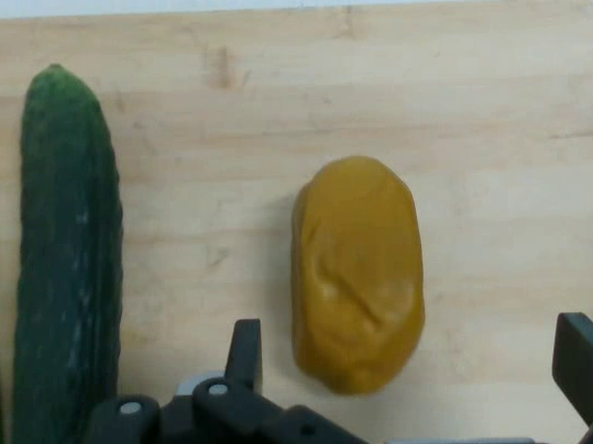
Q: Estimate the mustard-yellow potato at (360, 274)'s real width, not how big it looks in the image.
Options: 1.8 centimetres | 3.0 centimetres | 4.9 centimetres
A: 4.9 centimetres
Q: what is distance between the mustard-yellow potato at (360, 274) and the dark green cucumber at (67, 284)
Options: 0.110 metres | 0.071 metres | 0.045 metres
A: 0.110 metres
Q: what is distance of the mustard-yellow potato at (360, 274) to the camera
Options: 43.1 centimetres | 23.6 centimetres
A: 23.6 centimetres
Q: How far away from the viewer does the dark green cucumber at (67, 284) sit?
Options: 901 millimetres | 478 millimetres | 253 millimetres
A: 253 millimetres
